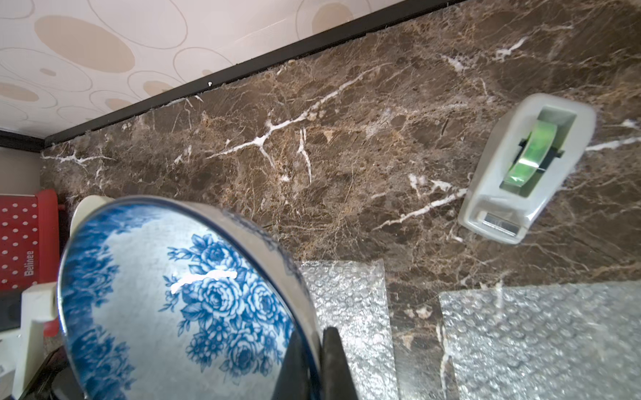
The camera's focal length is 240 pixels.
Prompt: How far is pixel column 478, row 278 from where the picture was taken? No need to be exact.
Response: 25 centimeters

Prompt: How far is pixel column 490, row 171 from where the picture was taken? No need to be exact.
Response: 22 centimeters

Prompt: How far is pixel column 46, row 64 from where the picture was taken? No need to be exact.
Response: 37 centimeters

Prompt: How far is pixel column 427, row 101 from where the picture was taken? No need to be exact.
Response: 28 centimeters

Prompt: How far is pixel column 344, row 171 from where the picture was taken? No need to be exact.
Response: 31 centimeters

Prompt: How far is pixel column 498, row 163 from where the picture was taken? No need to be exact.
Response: 22 centimeters

